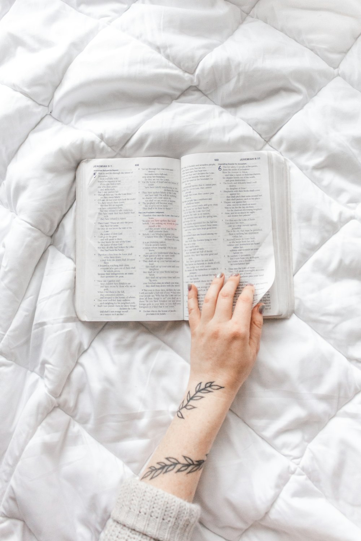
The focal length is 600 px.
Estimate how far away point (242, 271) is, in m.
0.775
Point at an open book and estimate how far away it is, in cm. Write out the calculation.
Location: (181, 232)
Edges: (77, 249), (289, 216)
Size in the image = √((289 − 77)² + (249 − 216)²) = 215 px
Physical size ≈ 28.5 cm
Distance from the camera = focal length × physical size ÷ size in the image = 600 × 28.5 ÷ 215 = 79.5 cm
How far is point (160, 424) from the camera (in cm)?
75.2
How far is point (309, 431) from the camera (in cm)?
74.5
